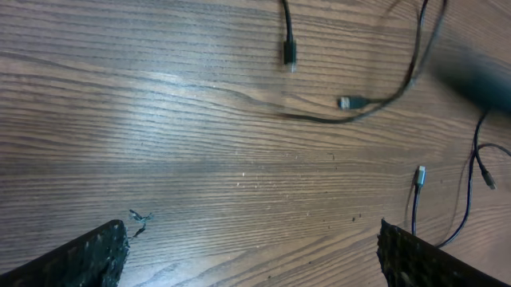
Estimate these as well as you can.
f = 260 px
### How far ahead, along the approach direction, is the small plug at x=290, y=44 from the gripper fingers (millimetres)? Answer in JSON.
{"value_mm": 211}

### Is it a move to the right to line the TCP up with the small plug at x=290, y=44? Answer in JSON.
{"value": true}

